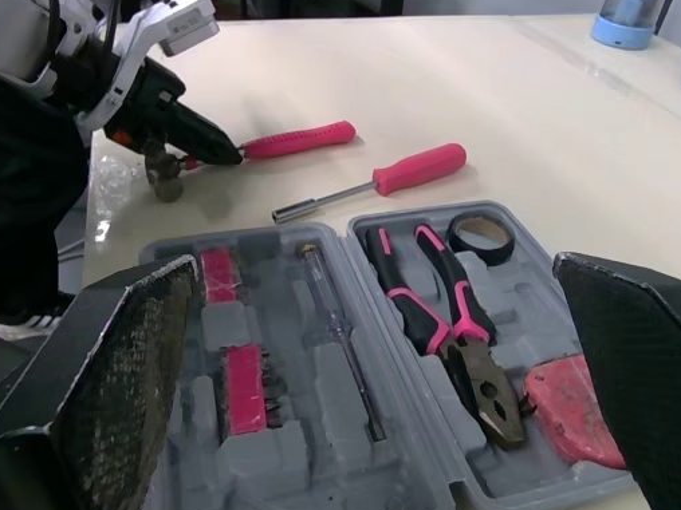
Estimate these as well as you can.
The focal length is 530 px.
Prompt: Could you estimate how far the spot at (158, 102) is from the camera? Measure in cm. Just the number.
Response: 37.5

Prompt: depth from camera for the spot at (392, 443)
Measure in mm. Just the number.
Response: 237

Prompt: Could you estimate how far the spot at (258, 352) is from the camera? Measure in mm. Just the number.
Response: 264

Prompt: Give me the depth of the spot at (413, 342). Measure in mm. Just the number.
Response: 280

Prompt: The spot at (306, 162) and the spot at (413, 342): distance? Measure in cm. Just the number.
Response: 21.0

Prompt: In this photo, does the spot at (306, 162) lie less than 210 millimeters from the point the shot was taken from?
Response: No.

